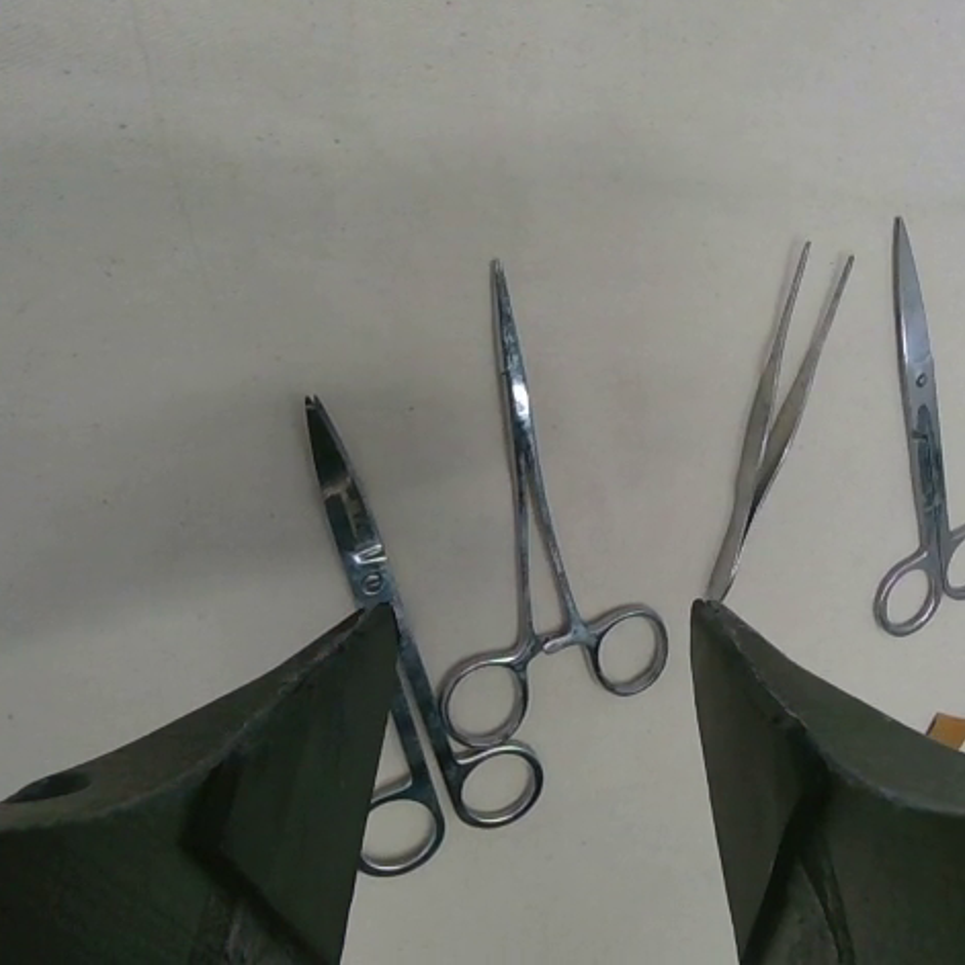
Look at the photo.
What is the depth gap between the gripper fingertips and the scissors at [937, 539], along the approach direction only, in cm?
7.9
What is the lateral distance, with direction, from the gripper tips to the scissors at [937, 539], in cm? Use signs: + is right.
12.4
